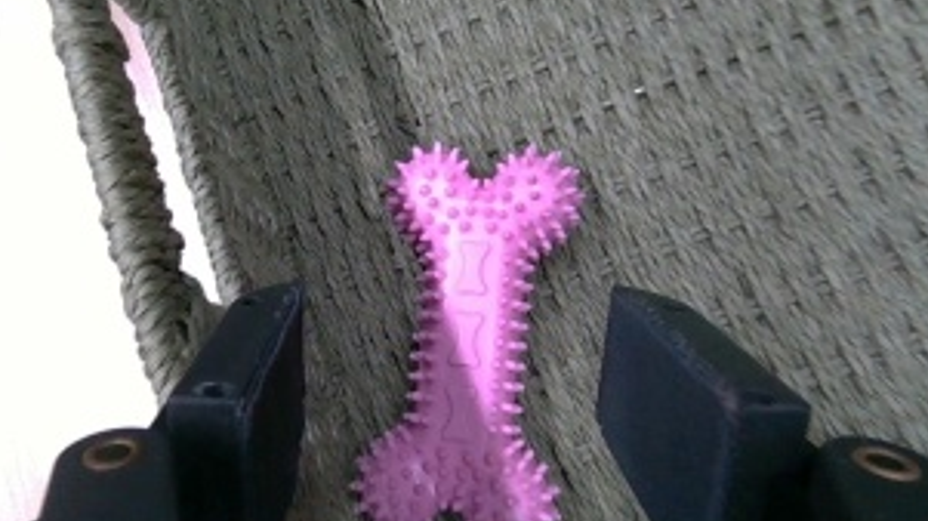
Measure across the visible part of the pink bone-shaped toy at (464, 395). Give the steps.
True span ≈ 9.5 cm
Edges: (456, 513), (479, 178)
Span in the image = √((479 - 456)² + (513 - 178)²) = 336 px
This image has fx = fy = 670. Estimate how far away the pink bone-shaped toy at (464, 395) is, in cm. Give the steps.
Depth = focal length × true span / span in the image = 670 × 9.5 / 336 = 18.9 cm
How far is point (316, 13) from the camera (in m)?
0.240
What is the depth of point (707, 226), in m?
0.210
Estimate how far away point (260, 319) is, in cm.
9.1
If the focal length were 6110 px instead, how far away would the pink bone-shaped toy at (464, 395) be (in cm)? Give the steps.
Depth = focal length × true span / span in the image = 6110 × 9.5 / 336 = 172.8 cm
